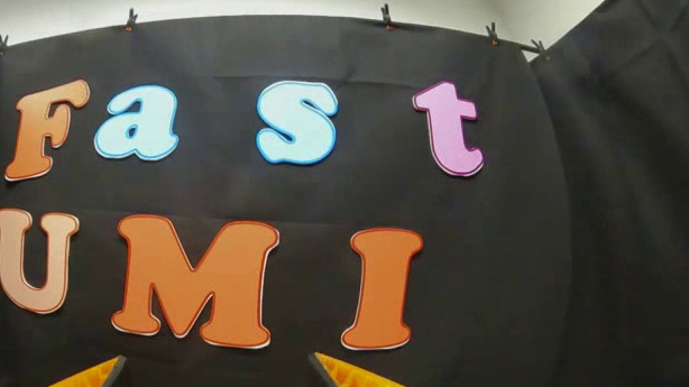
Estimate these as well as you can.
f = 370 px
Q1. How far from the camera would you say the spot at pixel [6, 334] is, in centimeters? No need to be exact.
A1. 52 centimeters

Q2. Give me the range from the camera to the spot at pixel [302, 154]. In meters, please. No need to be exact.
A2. 0.80 meters

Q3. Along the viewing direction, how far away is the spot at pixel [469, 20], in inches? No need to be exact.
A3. 55 inches

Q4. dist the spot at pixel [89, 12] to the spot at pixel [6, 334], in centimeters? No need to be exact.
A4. 134 centimeters

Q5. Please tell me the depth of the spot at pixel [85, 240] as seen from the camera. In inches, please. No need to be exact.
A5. 25 inches

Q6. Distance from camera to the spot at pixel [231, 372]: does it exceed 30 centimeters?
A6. yes

